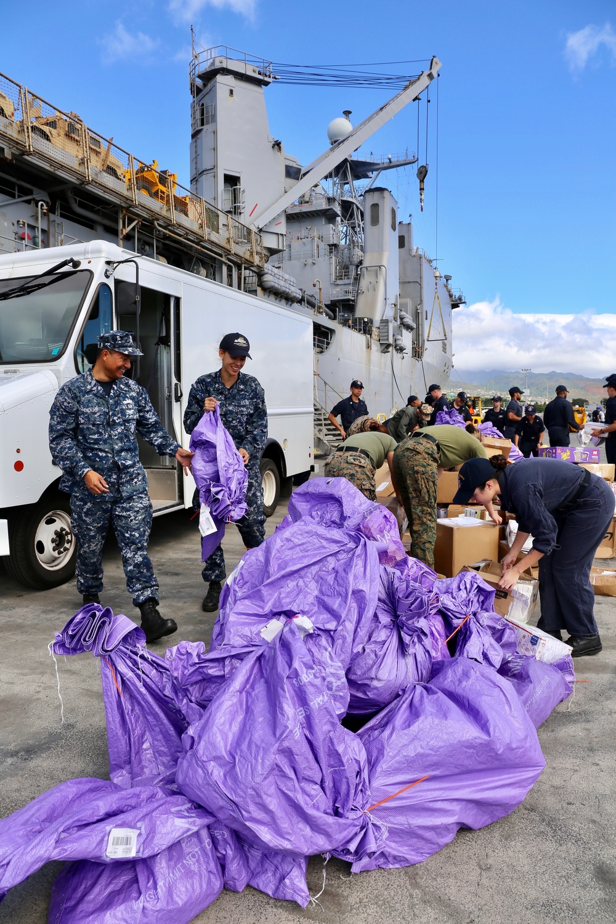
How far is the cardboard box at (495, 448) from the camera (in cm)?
747.7
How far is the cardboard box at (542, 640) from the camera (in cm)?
294.3
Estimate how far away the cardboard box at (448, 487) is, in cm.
585.2
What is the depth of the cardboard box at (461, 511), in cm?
527.1
